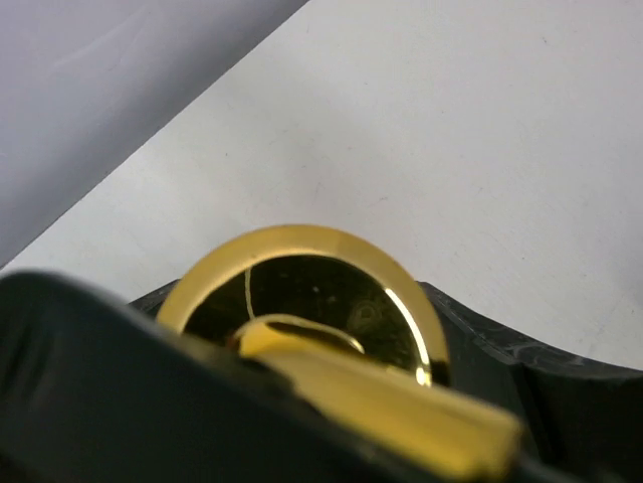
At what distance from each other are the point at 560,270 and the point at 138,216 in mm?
345

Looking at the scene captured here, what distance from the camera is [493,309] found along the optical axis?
0.315 metres

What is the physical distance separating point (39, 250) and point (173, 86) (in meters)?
0.173

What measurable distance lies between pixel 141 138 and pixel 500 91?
324 millimetres

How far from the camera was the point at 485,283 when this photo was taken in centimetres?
31.8

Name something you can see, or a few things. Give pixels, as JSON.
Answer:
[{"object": "gold-topped bottle", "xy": [301, 302]}]

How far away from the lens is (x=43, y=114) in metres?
0.269

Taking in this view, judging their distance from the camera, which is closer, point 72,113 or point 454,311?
point 454,311

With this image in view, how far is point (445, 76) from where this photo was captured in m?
0.344

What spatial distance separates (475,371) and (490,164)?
0.287m

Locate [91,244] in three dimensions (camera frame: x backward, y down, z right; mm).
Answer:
(-303, -1, -172)

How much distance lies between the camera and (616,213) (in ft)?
1.096

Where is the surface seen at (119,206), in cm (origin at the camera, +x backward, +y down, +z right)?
(-30.9, -3.0, -15.3)

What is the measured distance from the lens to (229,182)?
0.317 m

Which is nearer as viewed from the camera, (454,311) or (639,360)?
(454,311)

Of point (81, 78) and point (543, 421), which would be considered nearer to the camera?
point (543, 421)

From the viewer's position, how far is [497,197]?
330 mm

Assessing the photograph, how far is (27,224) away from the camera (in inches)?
12.62
